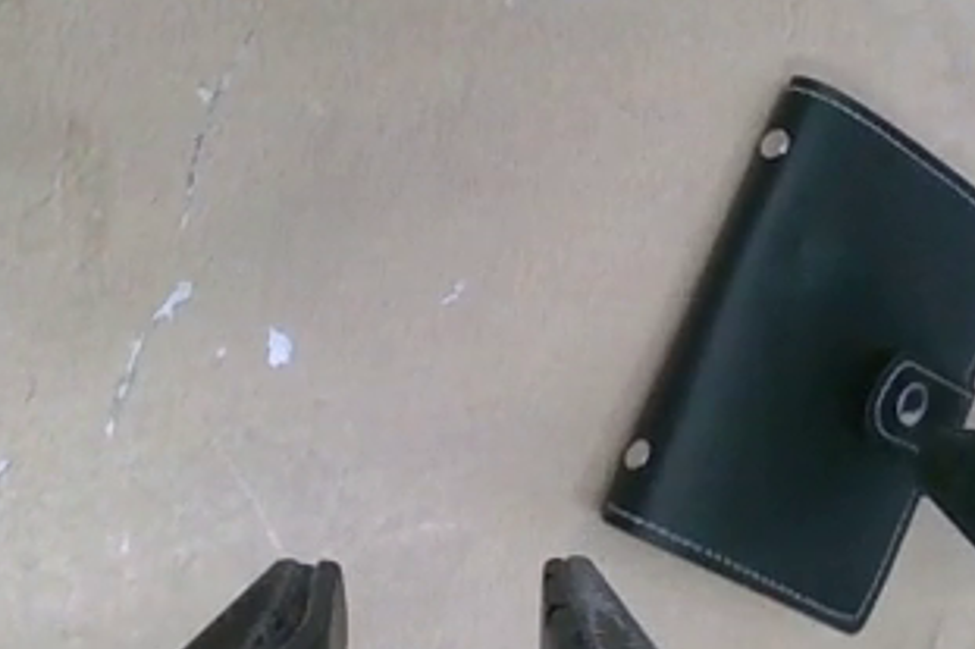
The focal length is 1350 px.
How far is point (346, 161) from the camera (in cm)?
25.1
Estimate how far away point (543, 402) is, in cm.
28.2
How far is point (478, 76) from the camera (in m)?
0.260
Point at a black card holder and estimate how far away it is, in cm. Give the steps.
Pixel: (863, 271)
Endpoints: (732, 577), (920, 150)
Size in pixels = √((920 - 732)² + (577 - 150)²) = 467 px
Actual size ≈ 10.4 cm
Distance from the camera = focal length × actual size / size in pixels = 1350 × 10.4 / 467 = 30.1 cm
